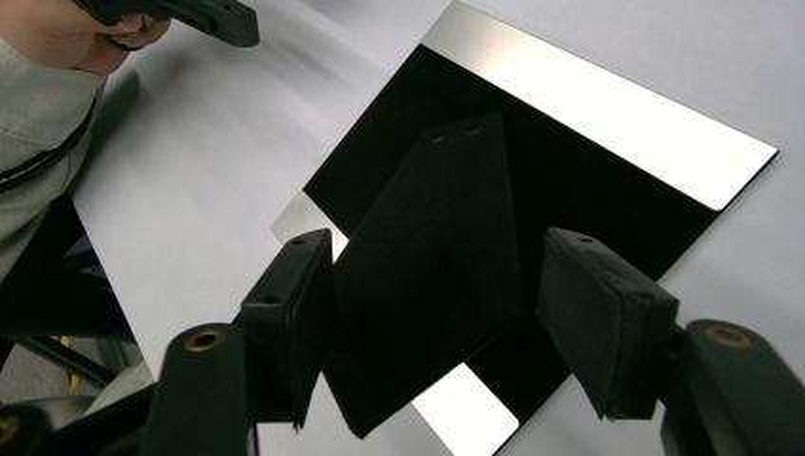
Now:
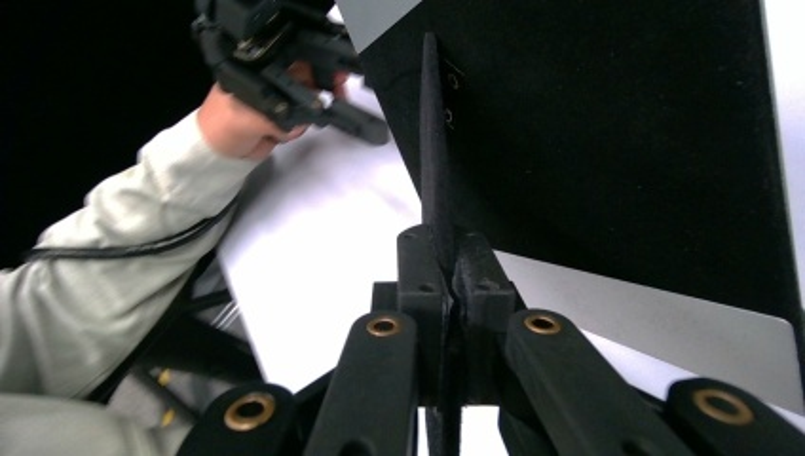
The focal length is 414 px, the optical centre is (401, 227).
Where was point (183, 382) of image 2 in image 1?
[85, 344]
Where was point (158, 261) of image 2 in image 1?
out of view
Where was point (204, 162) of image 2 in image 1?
[12, 73]
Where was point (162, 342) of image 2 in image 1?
[17, 309]
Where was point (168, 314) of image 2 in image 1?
[13, 275]
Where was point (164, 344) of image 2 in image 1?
[20, 311]
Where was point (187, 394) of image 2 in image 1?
[92, 355]
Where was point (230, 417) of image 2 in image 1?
on the gripper
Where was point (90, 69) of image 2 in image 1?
out of view
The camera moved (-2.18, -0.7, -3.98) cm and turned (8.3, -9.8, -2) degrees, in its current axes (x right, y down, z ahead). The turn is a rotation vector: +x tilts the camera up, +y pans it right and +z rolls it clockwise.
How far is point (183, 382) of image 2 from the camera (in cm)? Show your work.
In image 1: (85, 344)
Lens distortion: small
With the camera's turn undone = (85, 344) rotated by (-8.3, 9.8, 2) degrees = (169, 386)
Disparity in x = 169 - 183 = -14 px
Pixels from centre = 169 - 401 = -232 px
Depth = (focal length * move right - pixels from centre * move ahead) / disparity = (414 * (-2.18) - (-232) * (-3.98)) / (-14) = (-902.52 - 923.36) / (-14) = -1825.88 / (-14) = 130.4 cm
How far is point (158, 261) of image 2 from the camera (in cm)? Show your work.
In image 1: out of view, so can't triangulate
Depth by eye ~ 38.5 cm
